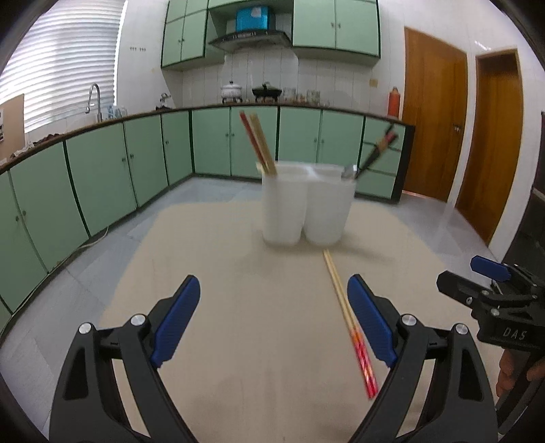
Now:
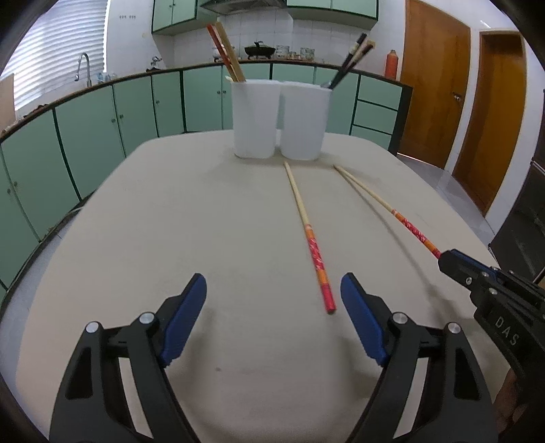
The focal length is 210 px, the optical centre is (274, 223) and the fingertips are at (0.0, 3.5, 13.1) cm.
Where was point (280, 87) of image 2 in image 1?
[308, 183]
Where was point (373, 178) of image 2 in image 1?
[389, 258]
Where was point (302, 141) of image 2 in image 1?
[327, 227]
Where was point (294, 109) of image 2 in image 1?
[321, 201]
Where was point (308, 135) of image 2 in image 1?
[333, 222]
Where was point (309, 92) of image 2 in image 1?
[335, 186]
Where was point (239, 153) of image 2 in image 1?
[268, 239]
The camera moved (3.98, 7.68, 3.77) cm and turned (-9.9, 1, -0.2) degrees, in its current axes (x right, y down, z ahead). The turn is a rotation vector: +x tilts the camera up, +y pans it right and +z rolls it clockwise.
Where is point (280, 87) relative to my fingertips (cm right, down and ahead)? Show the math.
In image 1: (308, 183)
Lens distortion: too large to triangulate
Depth ~ 24.5 cm
Right of the camera ~ 0.9 cm
Down from the camera ~ -18.8 cm
From the fingertips = (right, down, depth) - fingertips = (0.9, -18.8, 24.5) - (0.0, 3.5, 13.1) = (0.9, -22.3, 11.4) cm
Between the fingers? no
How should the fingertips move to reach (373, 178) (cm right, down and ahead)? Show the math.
In image 1: (389, 258)
Lens distortion: too large to triangulate
Depth ~ 29.8 cm
Right of the camera ~ 15.6 cm
Down from the camera ~ -7.1 cm
From the fingertips = (right, down, depth) - fingertips = (15.6, -7.1, 29.8) - (0.0, 3.5, 13.1) = (15.6, -10.6, 16.7) cm
Between the fingers? no
